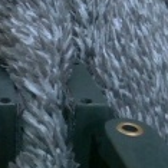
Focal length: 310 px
- What is the distance between the camera and the grey cloth at column 46, row 152, in cm? Leave out the unit.
= 8.4
- Which is closer to the camera if you compare the point at column 99, row 3 and the point at column 60, row 138?
= point at column 60, row 138
- depth from camera for the point at column 111, row 128
Measure in cm. Leave out the unit.
= 8.1
- Which is nearer to the camera, would you say: the point at column 69, row 22 or the point at column 160, row 39?
= point at column 69, row 22
- Determine whether the point at column 9, row 55 is positioned at a distance of less than 20 cm from the camera. (Y/N)
= Y.
- So how far away from us is the point at column 46, row 40 in this picture, in cm? Leave out the unit.
= 9.5
- Between the grey cloth at column 46, row 152 and the point at column 46, row 40, how far is it, in cm? Leave out the unit.
= 3.4
